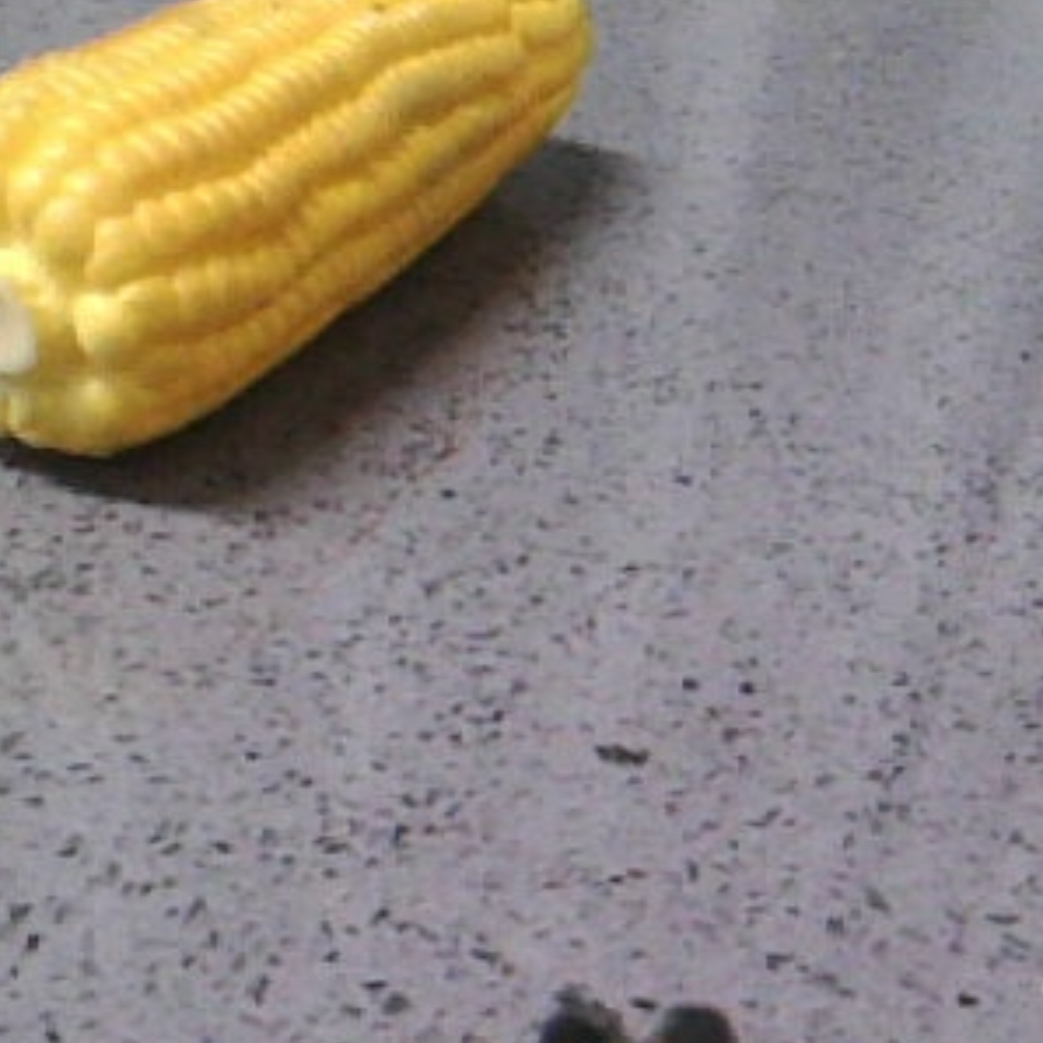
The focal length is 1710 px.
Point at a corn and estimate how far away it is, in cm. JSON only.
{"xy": [229, 176], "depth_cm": 22.4}
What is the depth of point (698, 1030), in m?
0.11
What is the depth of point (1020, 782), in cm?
21.4
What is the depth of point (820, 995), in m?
0.18
